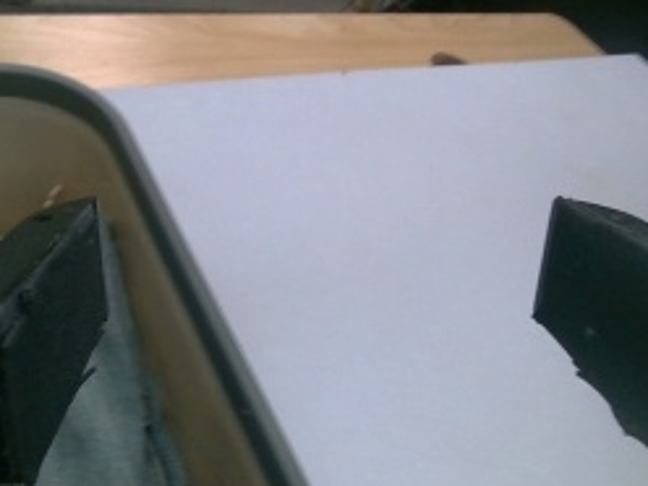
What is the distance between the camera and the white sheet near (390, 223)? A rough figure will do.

The camera is 33 cm from the white sheet near (390, 223).

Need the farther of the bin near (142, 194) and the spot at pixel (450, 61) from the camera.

My answer is the spot at pixel (450, 61).

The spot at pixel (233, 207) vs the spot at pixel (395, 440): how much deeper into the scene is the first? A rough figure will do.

About 4 cm.

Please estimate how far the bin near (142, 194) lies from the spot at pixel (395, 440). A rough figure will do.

The distance is about 16 cm.

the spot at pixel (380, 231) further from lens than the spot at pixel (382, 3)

nope

